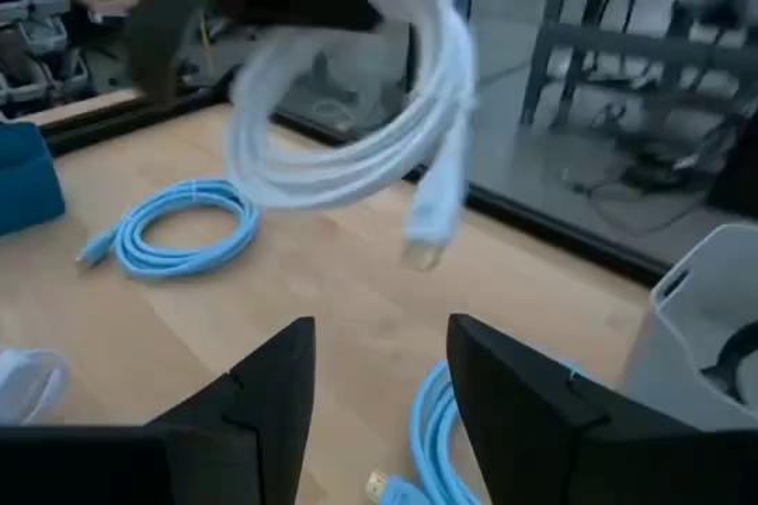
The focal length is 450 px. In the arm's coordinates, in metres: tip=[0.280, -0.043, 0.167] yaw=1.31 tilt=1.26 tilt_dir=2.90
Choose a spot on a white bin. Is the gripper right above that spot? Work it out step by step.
White bin: pixel (719, 292)
Going straight down, the gripper lands: below the image
Offset right in the image ~ 0.243 m
Offset up in the image ~ 0.151 m
Image right, in the arm's axes = (cos(yaw), sin(yaw)) = (cos(1.31), sin(1.31)) = (0.258, 0.966)
Image up, in the arm's axes = (-sin(yaw), cos(yaw)) = (-0.966, 0.258)
Move = offset right * image right + offset up * image up = 0.243 * (0.258, 0.966) + 0.151 * (-0.966, 0.258) = (-0.083, 0.274) m
Goal = tip + move = (0.280, -0.043) + (-0.083, 0.274) = (0.197, 0.231) m
Length of the move = sqrt((-0.083)**2 + 0.274**2) = 0.286 m
Lined up (within 0.02 m)? 0.286 >= 0.02, so no
